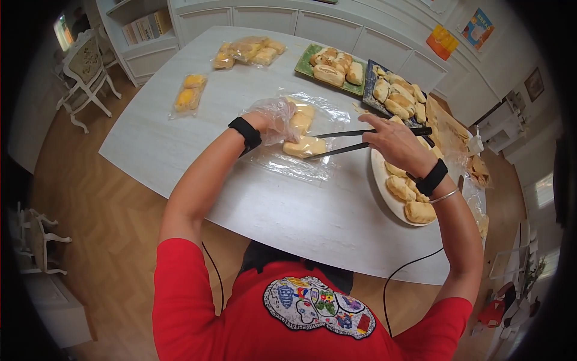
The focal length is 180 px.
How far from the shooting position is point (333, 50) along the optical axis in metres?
0.54

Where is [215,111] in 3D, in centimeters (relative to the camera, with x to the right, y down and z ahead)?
(-19.3, -18.5, 43.4)

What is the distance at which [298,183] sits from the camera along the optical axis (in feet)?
1.35

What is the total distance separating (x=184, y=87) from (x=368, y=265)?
690 millimetres

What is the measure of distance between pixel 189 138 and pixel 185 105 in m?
0.10

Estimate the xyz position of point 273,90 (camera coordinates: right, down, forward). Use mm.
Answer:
(-44, -260, 481)

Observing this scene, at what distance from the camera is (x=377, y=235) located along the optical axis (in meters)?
0.40

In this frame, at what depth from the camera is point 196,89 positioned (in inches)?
17.18

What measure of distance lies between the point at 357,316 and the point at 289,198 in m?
0.28

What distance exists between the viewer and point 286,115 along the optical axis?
35.5cm

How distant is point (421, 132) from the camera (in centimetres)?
26.4

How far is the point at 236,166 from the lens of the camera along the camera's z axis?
1.315ft

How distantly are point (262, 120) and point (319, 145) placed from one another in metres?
0.15

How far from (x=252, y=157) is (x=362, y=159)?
0.28m

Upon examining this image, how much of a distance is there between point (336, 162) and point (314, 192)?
9.5cm

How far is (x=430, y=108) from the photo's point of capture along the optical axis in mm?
566

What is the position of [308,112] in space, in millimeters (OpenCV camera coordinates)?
(49, -175, 443)

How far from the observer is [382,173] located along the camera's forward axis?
430 mm

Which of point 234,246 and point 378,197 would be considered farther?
point 234,246
